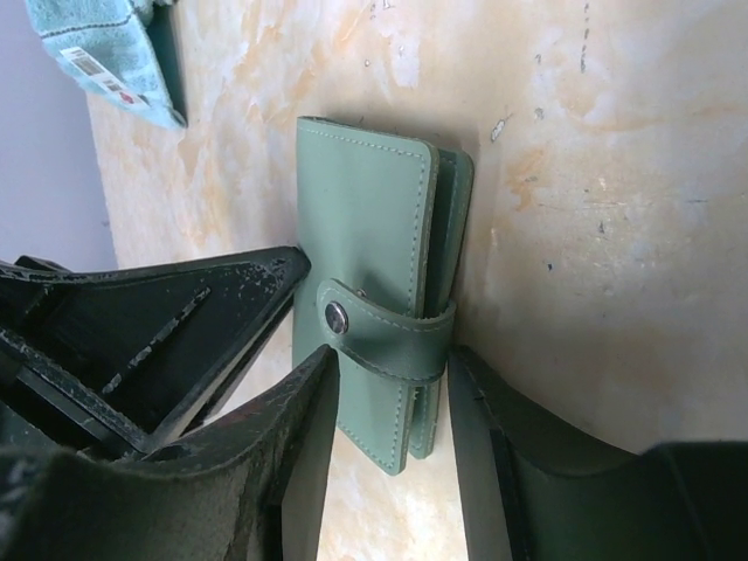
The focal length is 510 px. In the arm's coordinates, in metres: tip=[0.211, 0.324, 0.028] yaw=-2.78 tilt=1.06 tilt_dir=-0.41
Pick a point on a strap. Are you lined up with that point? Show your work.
Strap: at (393, 344)
Spot straight below the gripper: (395, 353)
Error right in the image: about 0.007 m
Error up in the image: about 0.006 m
Image right, in the arm's axes = (cos(yaw), sin(yaw)) = (cos(-2.78), sin(-2.78)) = (-0.935, -0.354)
Image up, in the arm's axes = (-sin(yaw), cos(yaw)) = (0.354, -0.935)
Move = error right * image right + error up * image up = 0.007 * (-0.935, -0.354) + 0.006 * (0.354, -0.935) = (-0.004, -0.008) m
New position = tip + move = (0.211, 0.324) + (-0.004, -0.008) = (0.207, 0.316) m
Distance to move = sqrt((-0.004)^2 + (-0.008)^2) = 0.009 m
Lined up (within 0.02 m)? 0.009 < 0.02, so yes
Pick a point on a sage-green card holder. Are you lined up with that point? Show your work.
Sage-green card holder: at (382, 186)
Spot straight below the gripper: (395, 353)
Error right in the image: about -0.003 m
Error up in the image: about 0.048 m
Image right, in the arm's axes = (cos(yaw), sin(yaw)) = (cos(-2.78), sin(-2.78)) = (-0.935, -0.354)
Image up, in the arm's axes = (-sin(yaw), cos(yaw)) = (0.354, -0.935)
Move = error right * image right + error up * image up = -0.003 * (-0.935, -0.354) + 0.048 * (0.354, -0.935) = (0.020, -0.044) m
New position = tip + move = (0.211, 0.324) + (0.020, -0.044) = (0.231, 0.280) m
Distance to move = sqrt(0.020^2 + (-0.044)^2) = 0.048 m
Lined up (within 0.02 m)? 0.048 >= 0.02, so no
